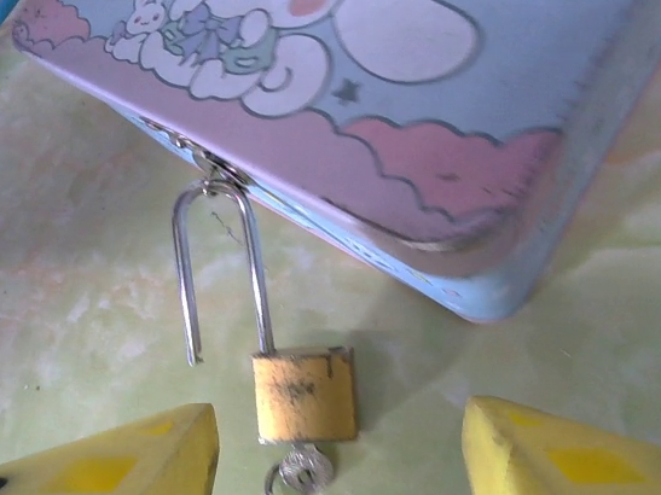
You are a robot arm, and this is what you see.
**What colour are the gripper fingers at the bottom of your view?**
Yellow

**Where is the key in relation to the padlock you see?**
The key is in the bottom of the padlock.

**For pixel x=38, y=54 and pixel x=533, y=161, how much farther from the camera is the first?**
about 6.9 cm

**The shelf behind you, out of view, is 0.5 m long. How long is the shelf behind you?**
0.5 m

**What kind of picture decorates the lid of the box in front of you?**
Cartoon characters

